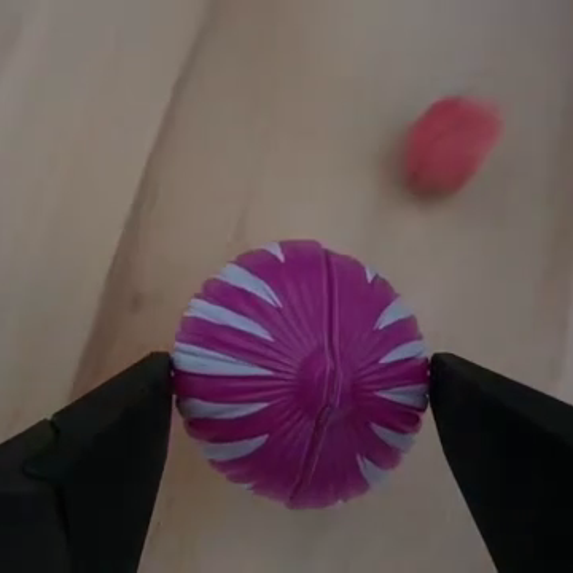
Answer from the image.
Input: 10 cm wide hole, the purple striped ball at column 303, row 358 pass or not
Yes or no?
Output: Yes.
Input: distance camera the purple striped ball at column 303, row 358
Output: 9.6 cm.
